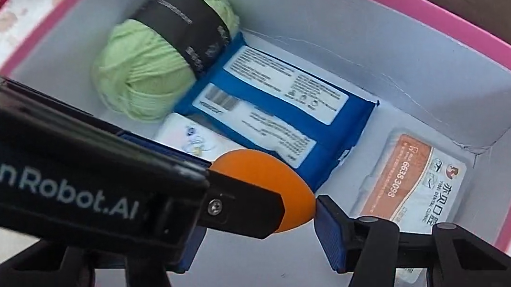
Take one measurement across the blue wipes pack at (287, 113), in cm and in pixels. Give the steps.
Real span ≈ 11.9 cm
Edge pixels: (209, 69), (350, 149)
Span in the image = √((350 − 209)² + (149 − 69)²) = 162 px
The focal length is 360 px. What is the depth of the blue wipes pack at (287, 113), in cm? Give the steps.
Depth = focal length × real span / span in the image = 360 × 11.9 / 162 = 26.4 cm
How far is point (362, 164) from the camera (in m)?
0.23
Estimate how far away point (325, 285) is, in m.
0.21
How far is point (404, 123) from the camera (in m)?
0.24
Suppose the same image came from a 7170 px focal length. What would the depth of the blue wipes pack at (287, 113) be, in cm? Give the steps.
Depth = focal length × real span / span in the image = 7170 × 11.9 / 162 = 526.7 cm
